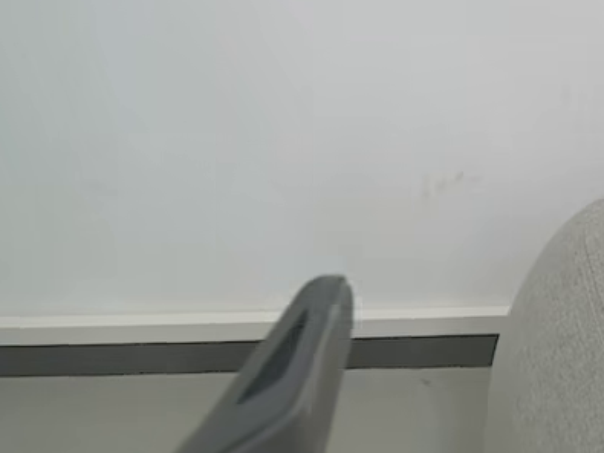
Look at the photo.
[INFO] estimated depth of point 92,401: 74.9 centimetres
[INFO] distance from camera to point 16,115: 65.1 centimetres
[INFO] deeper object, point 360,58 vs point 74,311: point 74,311
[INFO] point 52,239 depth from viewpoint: 71.1 centimetres
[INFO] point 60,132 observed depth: 65.4 centimetres
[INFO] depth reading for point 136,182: 67.0 centimetres
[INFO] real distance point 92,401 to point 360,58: 40.2 centimetres
